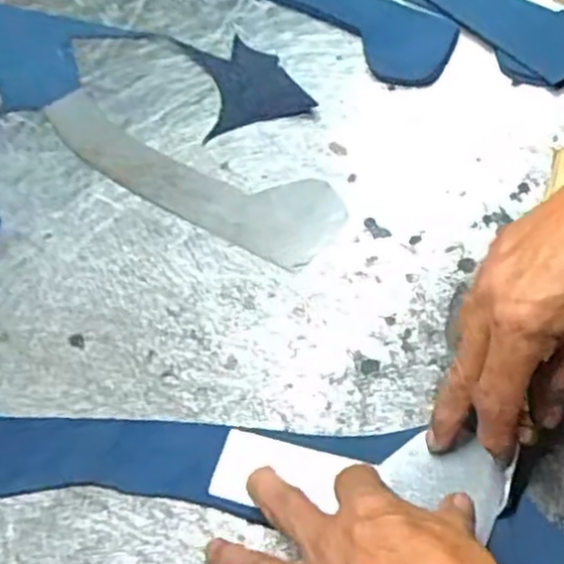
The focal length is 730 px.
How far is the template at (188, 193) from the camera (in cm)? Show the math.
Endpoints: (44, 109), (344, 223)
Real span ≈ 21.3 cm
Span in the image = √((344 - 44)² + (223 - 109)²) = 321 px
Depth = focal length × real span / span in the image = 730 × 21.3 / 321 = 48.4 cm
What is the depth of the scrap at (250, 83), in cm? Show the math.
Endpoints: (203, 139), (316, 106)
Real span ≈ 8.4 cm
Span in the image = √((316 - 203)² + (139 - 106)²) = 118 px
Depth = focal length × real span / span in the image = 730 × 8.4 / 118 = 52.0 cm
